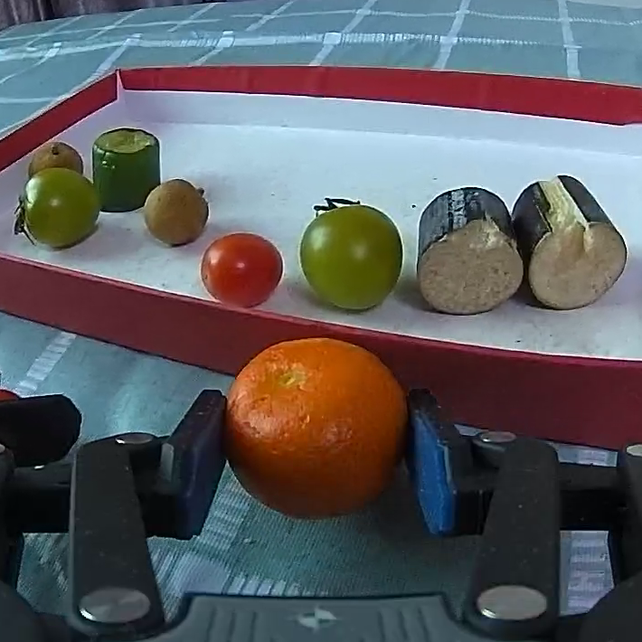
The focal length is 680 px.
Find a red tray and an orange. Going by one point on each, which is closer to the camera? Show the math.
Red tray: pixel (159, 320), depth: about 20.2 cm
Orange: pixel (316, 424), depth: about 12.1 cm
Comparison: 12.1 < 20.2
Answer: orange
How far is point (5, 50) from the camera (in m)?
0.595
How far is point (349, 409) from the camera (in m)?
0.123
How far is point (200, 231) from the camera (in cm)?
26.8
